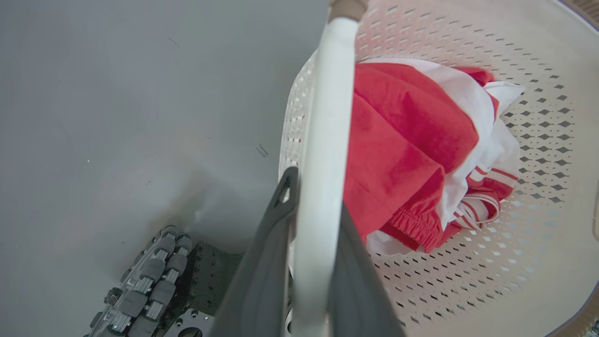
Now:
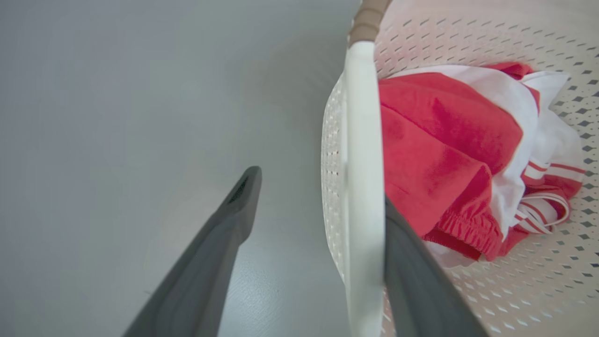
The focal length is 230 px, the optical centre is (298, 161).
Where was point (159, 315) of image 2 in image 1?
on the gripper
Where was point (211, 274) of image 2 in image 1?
on the gripper
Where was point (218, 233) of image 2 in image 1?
on the gripper
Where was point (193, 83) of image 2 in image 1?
out of view
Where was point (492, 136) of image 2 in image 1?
moved
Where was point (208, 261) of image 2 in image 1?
on the gripper
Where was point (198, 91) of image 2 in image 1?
out of view
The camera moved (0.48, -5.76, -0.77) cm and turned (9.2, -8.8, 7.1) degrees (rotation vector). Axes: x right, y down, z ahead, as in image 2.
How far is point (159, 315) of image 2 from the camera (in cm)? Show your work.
In image 1: it moves with the camera, so can't triangulate
Depth by eye ~ 5.1 cm
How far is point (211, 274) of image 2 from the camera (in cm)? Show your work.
In image 1: it moves with the camera, so can't triangulate
Depth by eye ~ 6.5 cm
